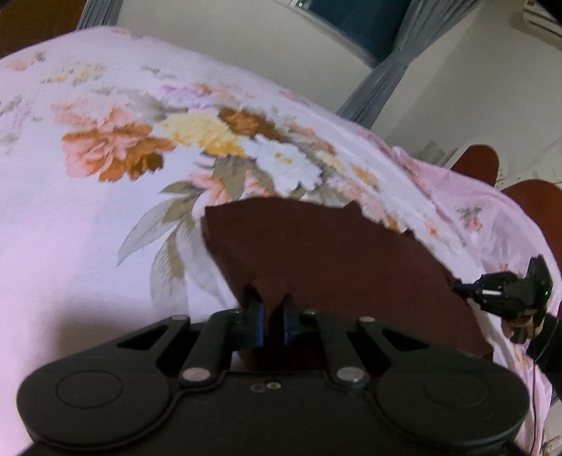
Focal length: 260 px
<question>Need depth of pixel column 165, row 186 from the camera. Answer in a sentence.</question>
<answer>The depth is 19.8 cm.</answer>
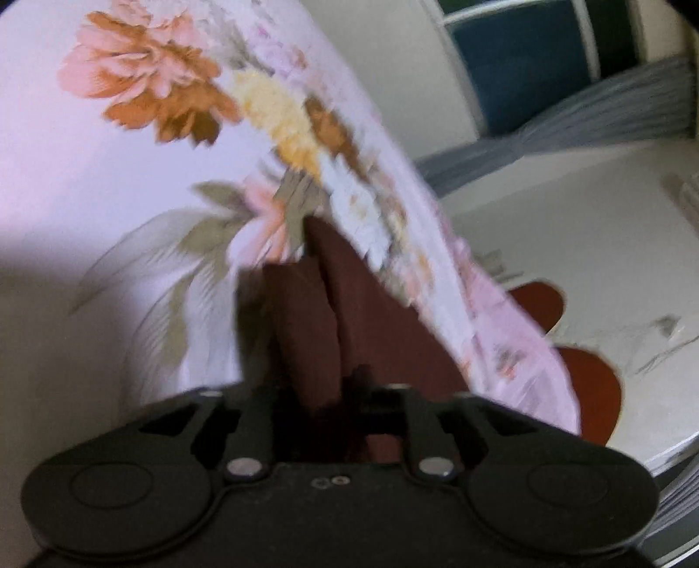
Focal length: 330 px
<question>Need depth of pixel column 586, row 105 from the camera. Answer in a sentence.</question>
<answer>The depth is 123.6 cm.</answer>
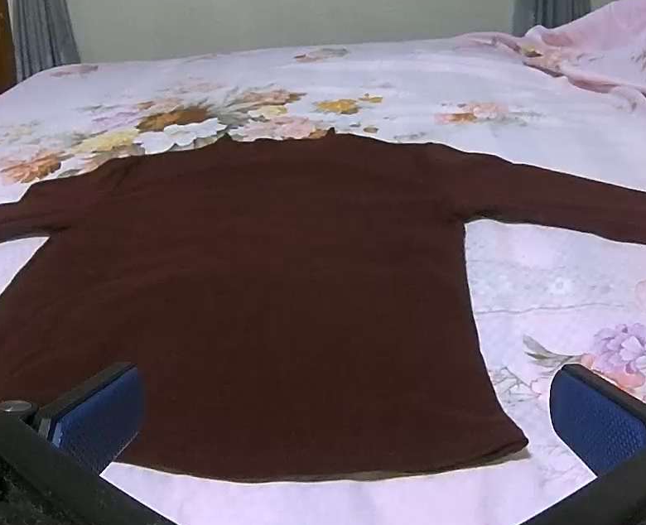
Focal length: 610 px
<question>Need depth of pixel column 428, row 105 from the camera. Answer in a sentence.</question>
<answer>The depth is 92.3 cm.</answer>
